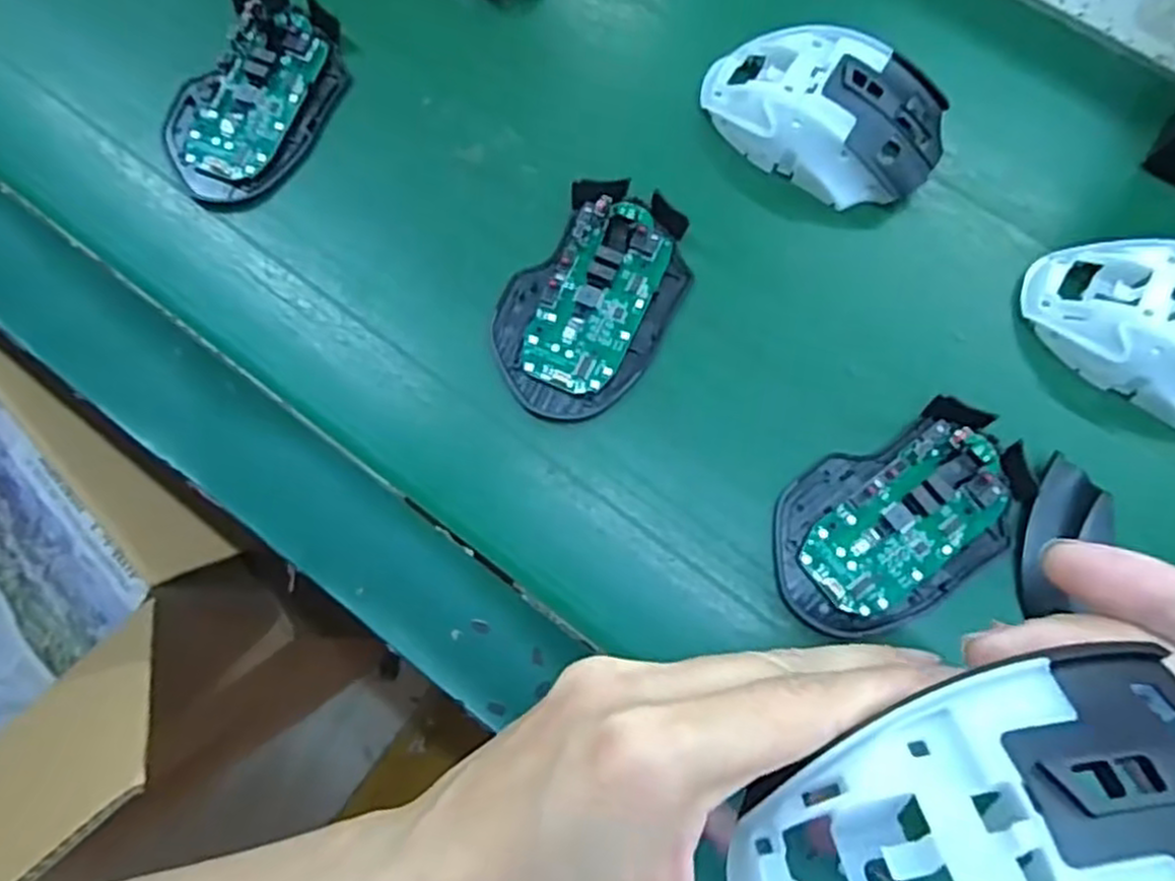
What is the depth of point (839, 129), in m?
0.349
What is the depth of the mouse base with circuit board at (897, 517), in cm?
32.5
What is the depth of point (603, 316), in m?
0.345
